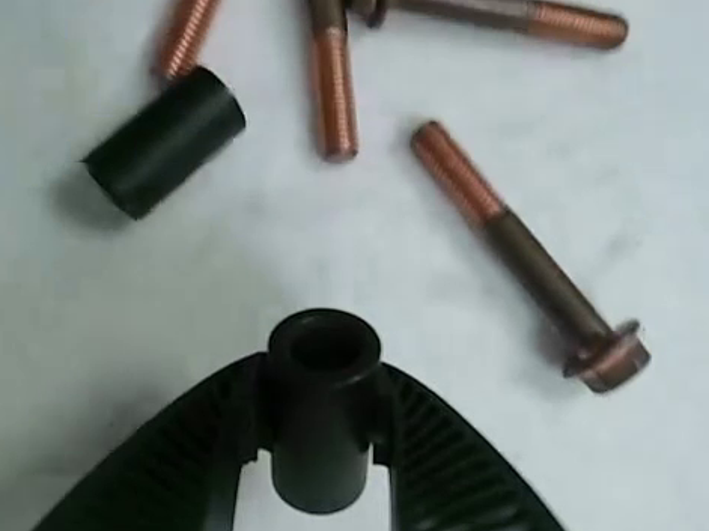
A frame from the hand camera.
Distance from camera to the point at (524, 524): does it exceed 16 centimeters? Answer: No
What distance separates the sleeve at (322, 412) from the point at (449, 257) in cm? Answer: Approx. 6.2 centimeters
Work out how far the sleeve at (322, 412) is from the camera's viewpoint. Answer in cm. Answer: Approx. 11.7 centimeters
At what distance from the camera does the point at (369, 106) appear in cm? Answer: Approx. 17.0 centimeters
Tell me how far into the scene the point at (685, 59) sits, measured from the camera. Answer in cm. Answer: Approx. 18.8 centimeters
